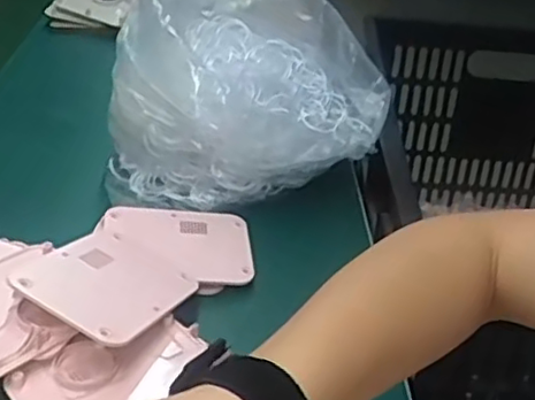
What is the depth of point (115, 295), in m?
0.528
